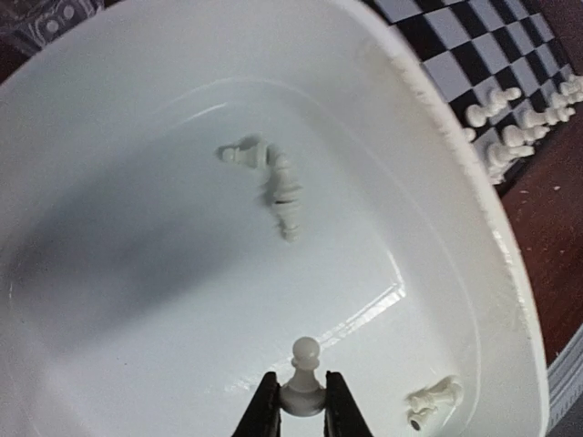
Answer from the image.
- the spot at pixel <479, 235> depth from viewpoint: 116 mm
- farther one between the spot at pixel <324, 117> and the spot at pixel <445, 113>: the spot at pixel <324, 117>
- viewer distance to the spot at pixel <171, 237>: 155 mm
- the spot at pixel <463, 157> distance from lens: 102 mm
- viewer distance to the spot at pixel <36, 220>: 132 mm
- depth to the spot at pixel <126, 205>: 149 mm
